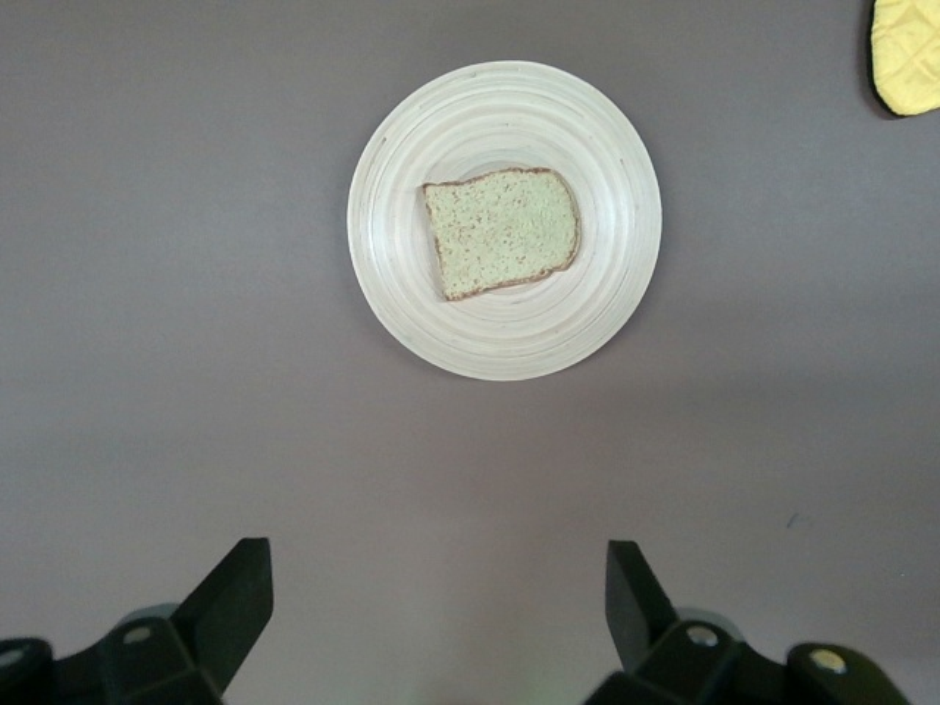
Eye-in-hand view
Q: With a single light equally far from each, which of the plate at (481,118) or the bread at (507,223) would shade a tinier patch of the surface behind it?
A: the bread
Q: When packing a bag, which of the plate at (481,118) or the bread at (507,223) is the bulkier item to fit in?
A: the plate
